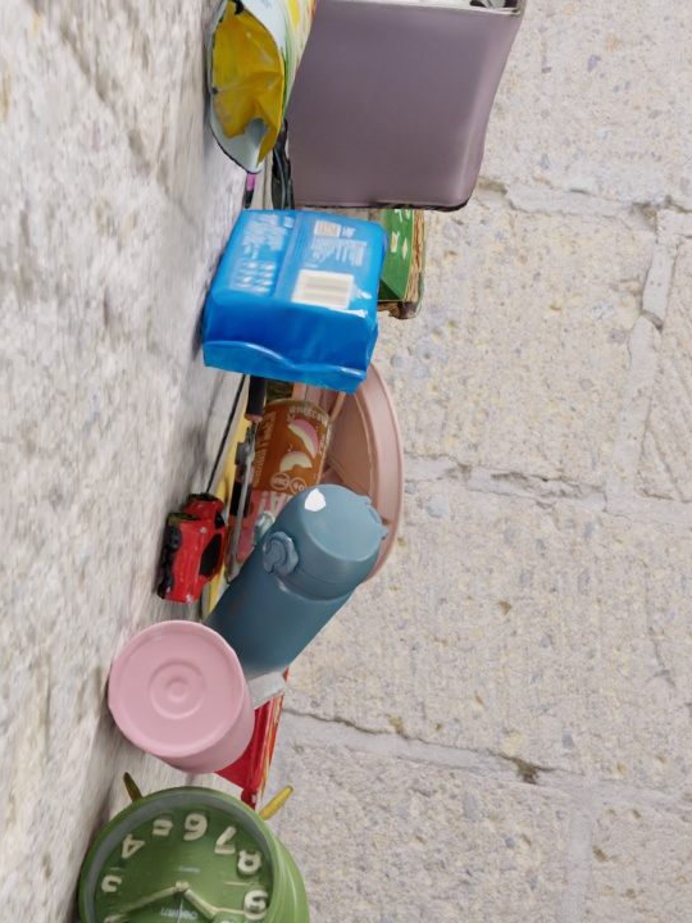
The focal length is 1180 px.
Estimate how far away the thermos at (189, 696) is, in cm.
64.8
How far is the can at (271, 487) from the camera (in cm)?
88.9
